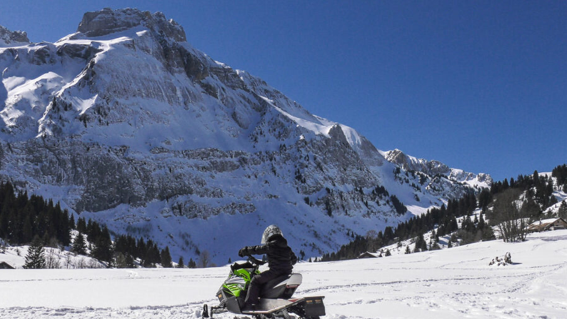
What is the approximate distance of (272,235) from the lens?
7.60 metres

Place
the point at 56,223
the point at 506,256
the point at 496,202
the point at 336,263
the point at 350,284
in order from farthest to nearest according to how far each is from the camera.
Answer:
the point at 56,223 → the point at 496,202 → the point at 336,263 → the point at 506,256 → the point at 350,284

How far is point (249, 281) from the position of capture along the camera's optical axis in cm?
798

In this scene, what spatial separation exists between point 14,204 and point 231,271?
85.6 metres

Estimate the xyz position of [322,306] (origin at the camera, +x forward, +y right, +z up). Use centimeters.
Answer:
(690, 69, -260)

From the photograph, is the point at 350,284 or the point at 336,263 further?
the point at 336,263

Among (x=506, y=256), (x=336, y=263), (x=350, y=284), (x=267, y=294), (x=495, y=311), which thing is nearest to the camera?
(x=267, y=294)

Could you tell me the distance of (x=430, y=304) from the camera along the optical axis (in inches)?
401

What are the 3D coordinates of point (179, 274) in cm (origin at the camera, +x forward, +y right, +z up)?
(2136, -567, -632)

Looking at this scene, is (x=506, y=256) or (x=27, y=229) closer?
(x=506, y=256)

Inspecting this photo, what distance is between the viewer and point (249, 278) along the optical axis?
8.04 metres

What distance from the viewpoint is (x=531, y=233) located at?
7124 centimetres

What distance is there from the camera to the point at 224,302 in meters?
8.17

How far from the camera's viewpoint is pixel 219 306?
819 centimetres

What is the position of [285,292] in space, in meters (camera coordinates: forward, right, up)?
(7.42, 0.03, -2.52)

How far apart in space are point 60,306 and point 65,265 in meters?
57.4

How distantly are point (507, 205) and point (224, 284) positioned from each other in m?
60.8

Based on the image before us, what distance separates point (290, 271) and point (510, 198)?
63.0 m

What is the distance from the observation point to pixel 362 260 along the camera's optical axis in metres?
42.6

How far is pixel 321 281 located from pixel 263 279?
1006 centimetres

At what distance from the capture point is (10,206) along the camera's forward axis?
75950mm

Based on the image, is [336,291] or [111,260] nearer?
[336,291]

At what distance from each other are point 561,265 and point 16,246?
229 ft
